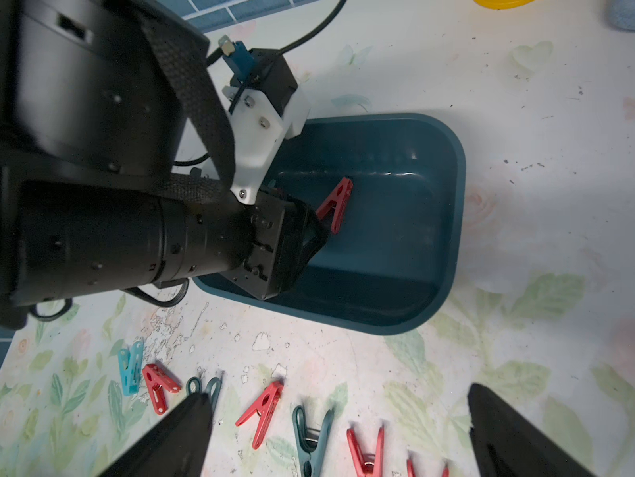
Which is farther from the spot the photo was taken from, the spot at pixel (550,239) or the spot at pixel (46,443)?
spot at pixel (46,443)
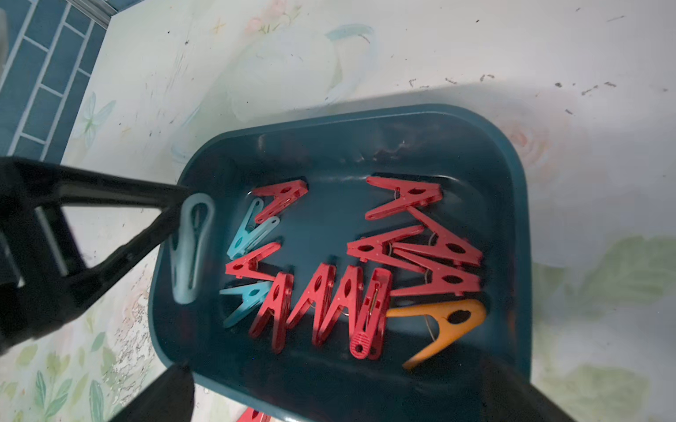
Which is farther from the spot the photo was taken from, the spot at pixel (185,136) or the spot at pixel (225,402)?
spot at pixel (185,136)
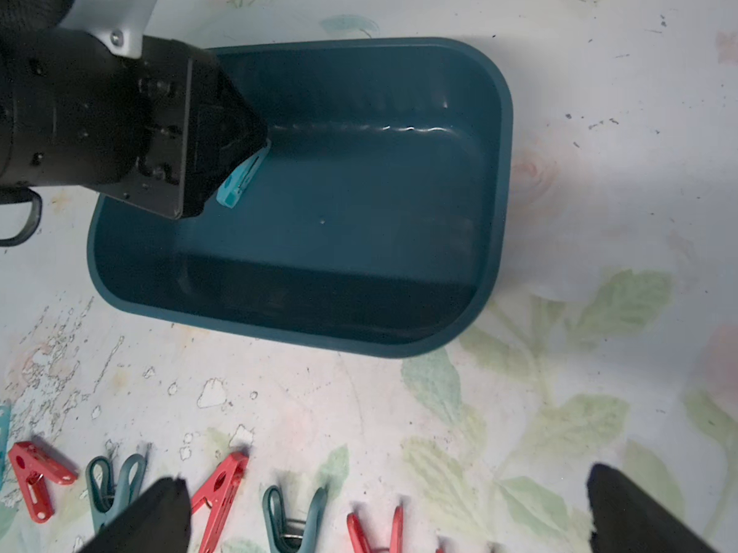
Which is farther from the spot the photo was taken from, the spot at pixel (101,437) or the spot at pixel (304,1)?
spot at pixel (304,1)
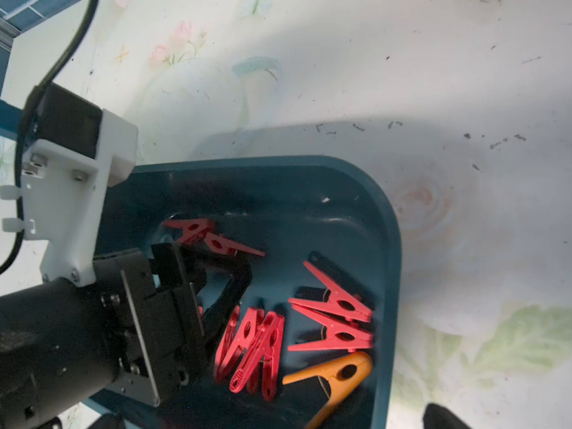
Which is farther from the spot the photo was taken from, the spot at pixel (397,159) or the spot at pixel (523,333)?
spot at pixel (397,159)
